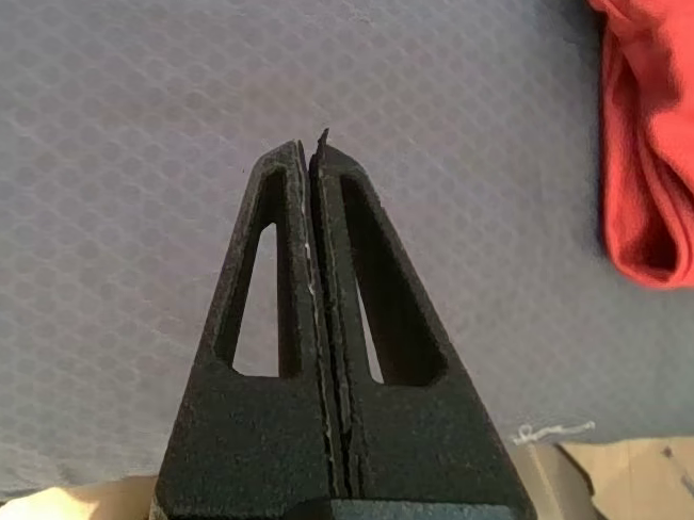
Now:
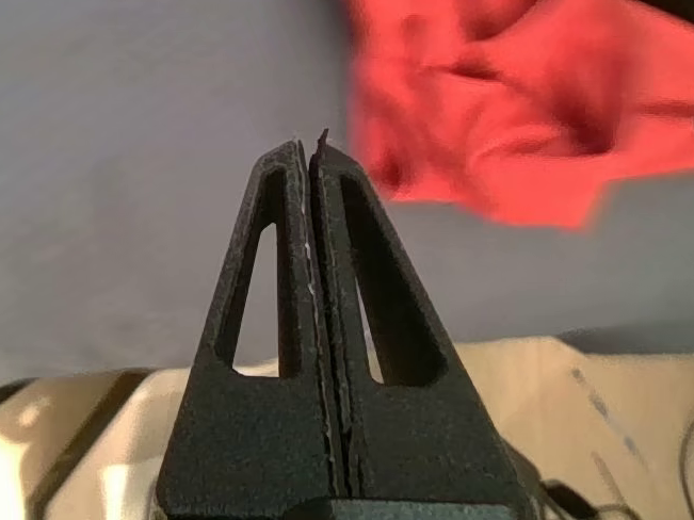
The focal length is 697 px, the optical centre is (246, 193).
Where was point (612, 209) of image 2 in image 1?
out of view
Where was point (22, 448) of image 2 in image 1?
[90, 506]
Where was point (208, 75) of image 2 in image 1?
[455, 135]
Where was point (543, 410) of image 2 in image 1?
[633, 491]
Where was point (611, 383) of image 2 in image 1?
out of view
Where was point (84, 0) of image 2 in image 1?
[332, 45]
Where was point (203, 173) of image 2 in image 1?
[443, 246]
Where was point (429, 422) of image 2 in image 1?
on the gripper
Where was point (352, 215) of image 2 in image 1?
on the gripper
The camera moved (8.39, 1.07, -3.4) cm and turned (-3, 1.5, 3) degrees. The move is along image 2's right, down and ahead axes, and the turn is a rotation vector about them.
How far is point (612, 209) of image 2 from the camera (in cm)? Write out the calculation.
In image 1: out of view, so can't triangulate
Depth: about 35.7 cm
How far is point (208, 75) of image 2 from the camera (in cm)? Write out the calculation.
In image 1: (455, 135)
Lens distortion: small
Without the rotation = (455, 135) rotated by (3, -1.5, -3) degrees = (432, 88)
Parallax in x = 432 - 208 = 224 px
Pixels from centre = 432 - 246 = 186 px
Depth = (focal length * move right - pixels from centre * move ahead) / parallax = (697 * 8.39 - 186 * (-3.4)) / 224 = (5847.83 - (-632.4)) / 224 = 6480.23 / 224 = 28.9 cm
